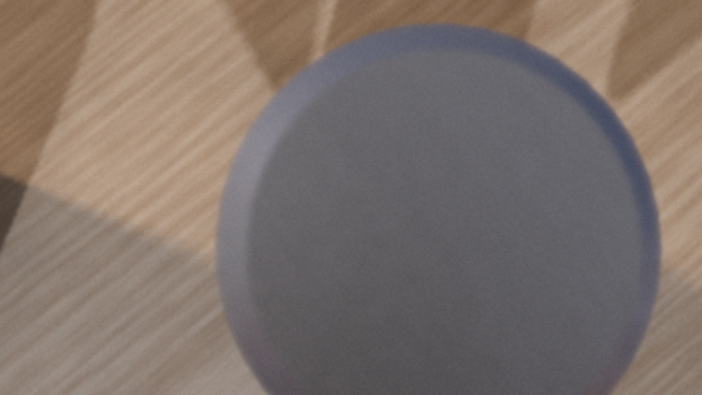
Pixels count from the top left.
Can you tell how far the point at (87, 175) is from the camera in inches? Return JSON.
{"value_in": 8.6}
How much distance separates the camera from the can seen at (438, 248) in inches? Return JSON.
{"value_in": 3.4}
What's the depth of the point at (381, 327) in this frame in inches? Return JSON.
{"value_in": 3.4}
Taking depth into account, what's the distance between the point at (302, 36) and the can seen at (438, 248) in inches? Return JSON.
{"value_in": 5.8}
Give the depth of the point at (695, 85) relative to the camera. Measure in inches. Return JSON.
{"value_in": 8.9}
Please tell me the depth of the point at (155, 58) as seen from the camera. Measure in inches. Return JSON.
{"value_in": 8.7}
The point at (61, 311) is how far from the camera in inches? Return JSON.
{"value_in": 8.6}
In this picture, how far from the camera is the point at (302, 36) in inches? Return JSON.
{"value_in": 8.7}
